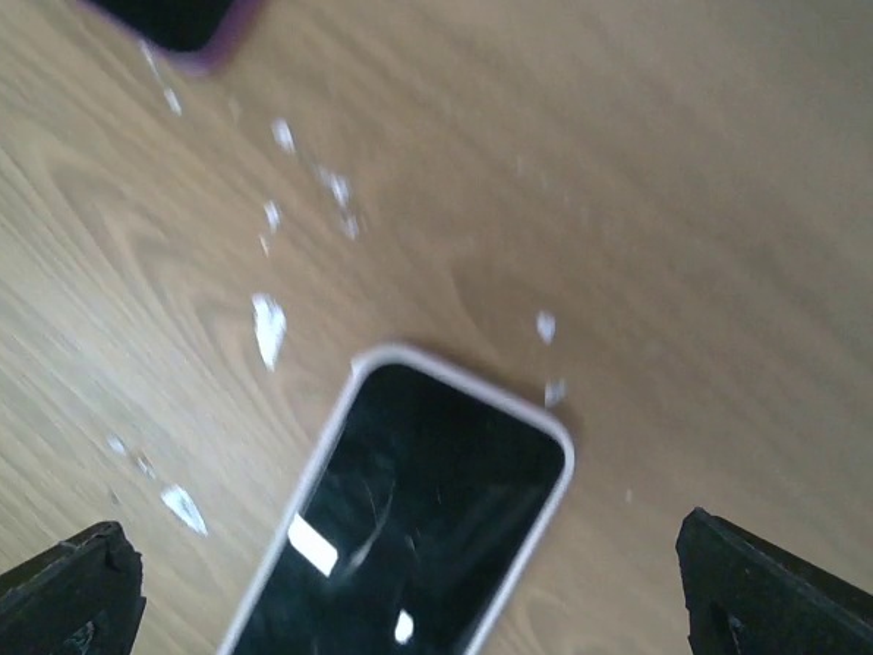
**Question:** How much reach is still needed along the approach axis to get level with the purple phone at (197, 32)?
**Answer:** About 13.1 centimetres

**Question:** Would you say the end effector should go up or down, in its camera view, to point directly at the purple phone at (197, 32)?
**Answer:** Up

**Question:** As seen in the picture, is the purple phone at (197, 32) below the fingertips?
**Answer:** No

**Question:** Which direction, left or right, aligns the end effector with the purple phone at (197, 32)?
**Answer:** Left

